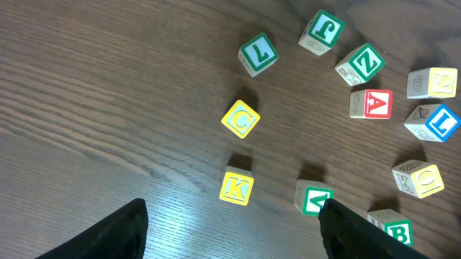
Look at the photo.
<question>If you reflected this image in a mirror held along its bottom edge, would the reflection show the block at (325,26) to the left or right of the yellow cube at (240,119)?
Options: right | left</question>
<answer>right</answer>
<question>To swap the places of the yellow cube at (240,119) and the block at (325,26), which way in the image must the yellow cube at (240,119) move, left or right?
Options: right | left</question>
<answer>right</answer>
